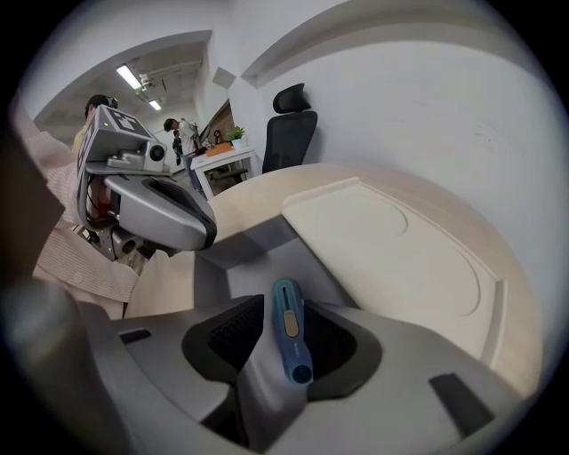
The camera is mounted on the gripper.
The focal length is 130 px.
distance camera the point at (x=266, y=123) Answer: 112.1 centimetres.
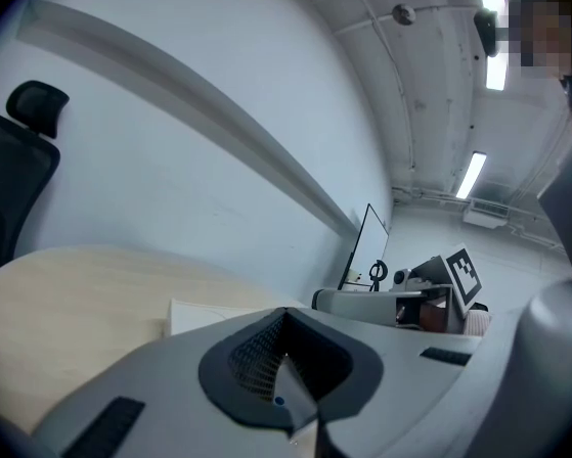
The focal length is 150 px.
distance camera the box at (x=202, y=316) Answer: 24.8 centimetres.
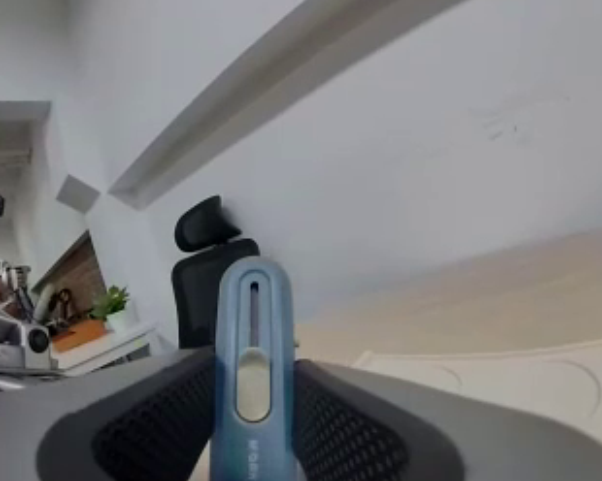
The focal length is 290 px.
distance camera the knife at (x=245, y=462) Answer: 9.9 centimetres.
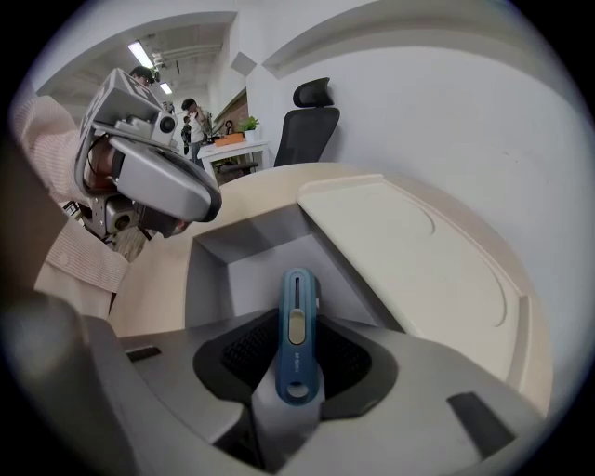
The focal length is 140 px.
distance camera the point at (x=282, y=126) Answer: 113.2 centimetres.
